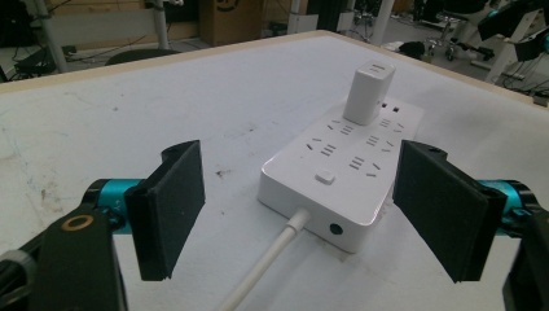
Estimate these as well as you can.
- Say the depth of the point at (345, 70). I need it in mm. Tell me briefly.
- The point at (345, 70) has a depth from the camera of 481 mm.
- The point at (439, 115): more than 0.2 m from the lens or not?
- Yes.
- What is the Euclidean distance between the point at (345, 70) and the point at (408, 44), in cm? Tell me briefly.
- The point at (345, 70) and the point at (408, 44) sit about 187.5 cm from each other.
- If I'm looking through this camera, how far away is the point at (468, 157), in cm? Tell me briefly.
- From the viewpoint of this photo, the point at (468, 157) is 30.9 cm away.
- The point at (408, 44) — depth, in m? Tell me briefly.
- Seen from the camera, the point at (408, 44) lies at a depth of 2.021 m.
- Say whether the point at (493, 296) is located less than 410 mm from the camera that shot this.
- Yes.
